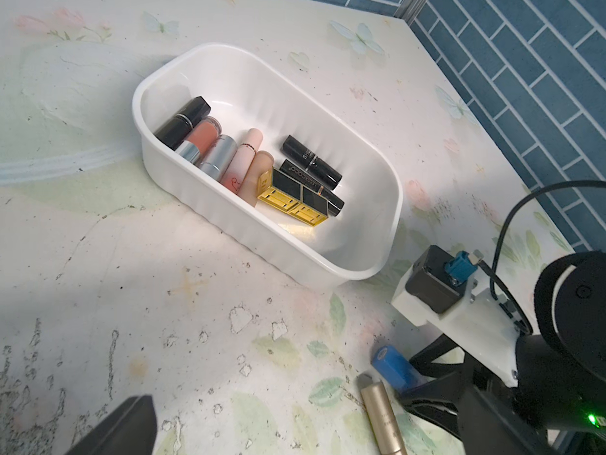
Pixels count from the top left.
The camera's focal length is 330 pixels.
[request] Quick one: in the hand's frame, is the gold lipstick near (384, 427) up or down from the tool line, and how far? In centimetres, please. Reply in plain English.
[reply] The gripper's vertical error to the gold lipstick near (384, 427), expressed in its own frame, is 17.7 cm down.
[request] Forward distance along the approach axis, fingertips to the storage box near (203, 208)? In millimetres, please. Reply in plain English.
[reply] Along the gripper's pointing direction, the storage box near (203, 208) lies ahead of the fingertips by 193 mm.
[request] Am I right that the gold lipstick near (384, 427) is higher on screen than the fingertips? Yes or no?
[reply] No.
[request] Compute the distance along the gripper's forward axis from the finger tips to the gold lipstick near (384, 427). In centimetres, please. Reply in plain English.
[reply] The approach-axis offset between the TCP and the gold lipstick near (384, 427) is 10.2 cm.
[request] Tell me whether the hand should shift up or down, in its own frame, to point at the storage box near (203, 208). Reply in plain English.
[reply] In the end effector's frame, the vertical direction toward the storage box near (203, 208) is down.
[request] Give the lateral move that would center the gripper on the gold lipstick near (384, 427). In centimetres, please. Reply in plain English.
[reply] Measured sideways from the fingers, the position of the gold lipstick near (384, 427) is 6.3 cm to the right.
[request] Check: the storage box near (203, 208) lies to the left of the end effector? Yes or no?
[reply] yes
